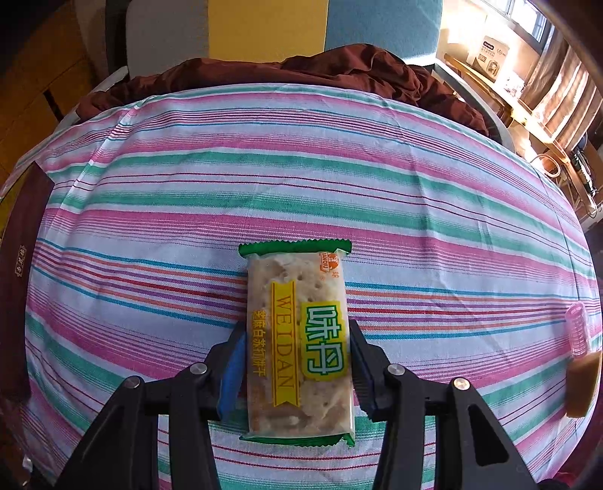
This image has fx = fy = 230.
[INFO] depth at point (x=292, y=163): 17.1 cm
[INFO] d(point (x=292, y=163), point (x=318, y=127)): 6.1 cm
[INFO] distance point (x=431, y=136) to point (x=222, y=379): 29.7 cm
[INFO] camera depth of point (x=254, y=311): 11.0 cm
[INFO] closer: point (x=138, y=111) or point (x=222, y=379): Point (x=222, y=379)
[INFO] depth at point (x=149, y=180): 16.1 cm
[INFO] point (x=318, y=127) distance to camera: 19.4 cm
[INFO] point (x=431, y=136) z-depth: 20.7 cm
